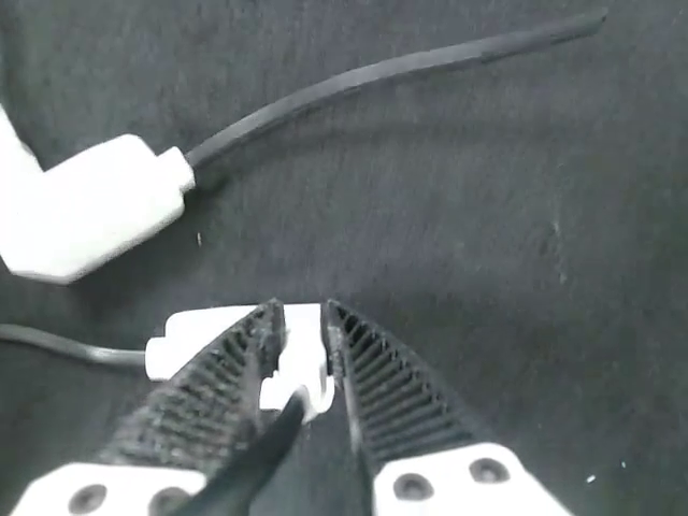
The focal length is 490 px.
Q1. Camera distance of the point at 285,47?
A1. The range from the camera to the point at 285,47 is 169mm.

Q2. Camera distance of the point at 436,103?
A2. The range from the camera to the point at 436,103 is 167mm.

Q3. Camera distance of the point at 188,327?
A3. The range from the camera to the point at 188,327 is 139mm.

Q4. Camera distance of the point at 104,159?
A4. The range from the camera to the point at 104,159 is 138mm.

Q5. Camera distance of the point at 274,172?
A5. The range from the camera to the point at 274,172 is 165mm.

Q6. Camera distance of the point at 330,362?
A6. The range from the camera to the point at 330,362 is 120mm.

